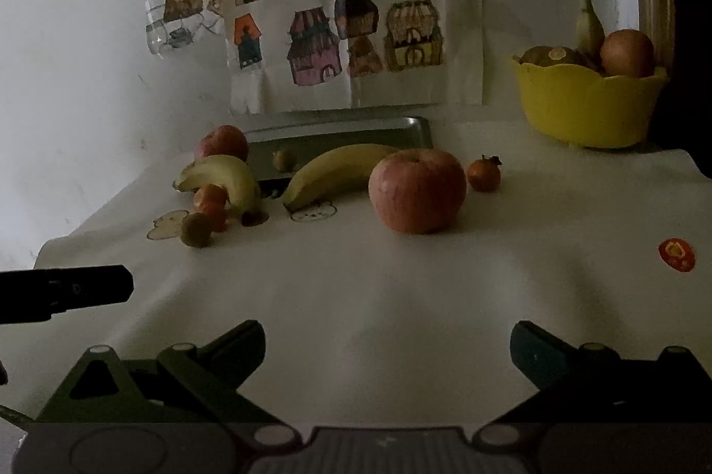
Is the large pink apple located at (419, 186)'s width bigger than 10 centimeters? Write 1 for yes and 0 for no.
0
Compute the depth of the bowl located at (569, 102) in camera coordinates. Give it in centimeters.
Maybe 36.3 centimeters.
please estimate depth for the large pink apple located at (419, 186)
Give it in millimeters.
The large pink apple located at (419, 186) sits about 252 millimeters away.
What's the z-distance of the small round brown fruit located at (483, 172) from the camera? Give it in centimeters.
Roughly 32.5 centimeters.
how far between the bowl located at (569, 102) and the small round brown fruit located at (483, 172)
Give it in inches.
Looks like 5.7 inches.
